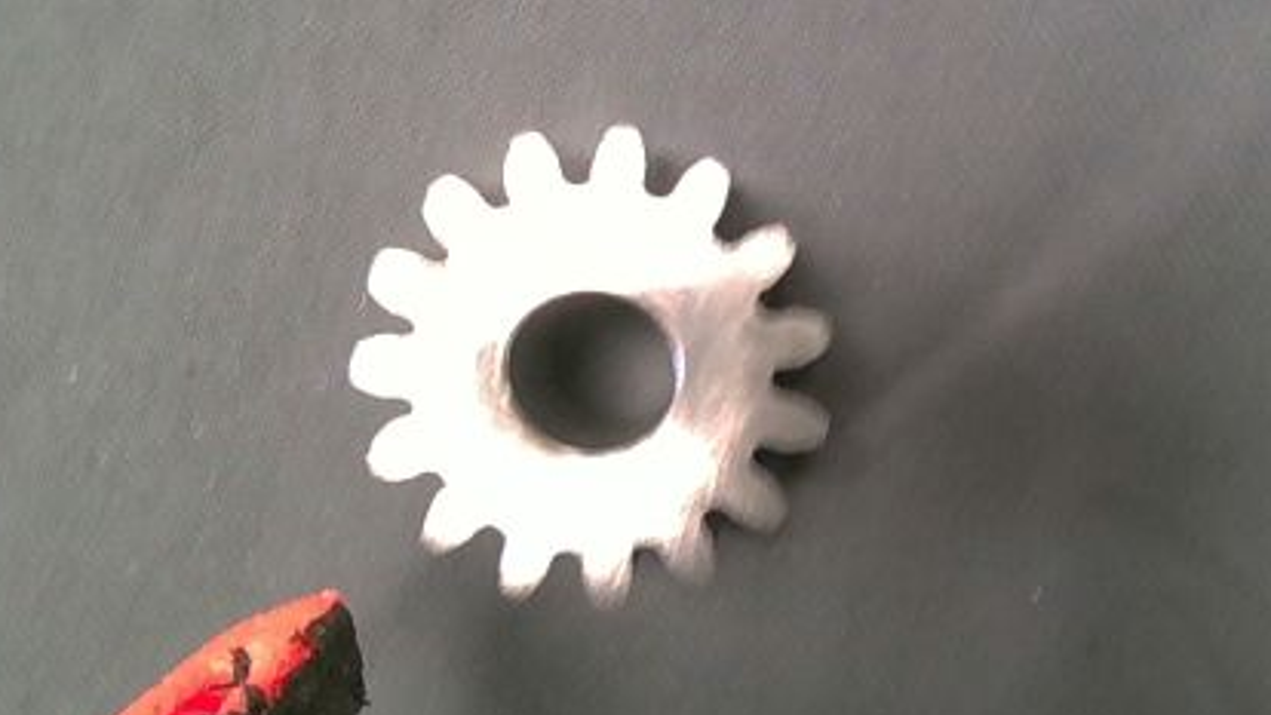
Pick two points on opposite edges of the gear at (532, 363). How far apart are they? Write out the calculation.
True size ≈ 4.2 cm
Endpoints: (351, 363), (805, 363)
Apparent size = 805 − 351 = 454 px
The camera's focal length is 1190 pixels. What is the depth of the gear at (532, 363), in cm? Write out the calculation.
Distance from the camera = focal length × true size ÷ apparent size = 1190 × 4.2 ÷ 454 = 11.0 cm
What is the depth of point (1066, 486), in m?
0.131
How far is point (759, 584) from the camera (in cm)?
13.0
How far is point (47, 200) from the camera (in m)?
0.123
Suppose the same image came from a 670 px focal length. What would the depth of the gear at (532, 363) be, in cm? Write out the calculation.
Distance from the camera = focal length × true size ÷ apparent size = 670 × 4.2 ÷ 454 = 6.2 cm
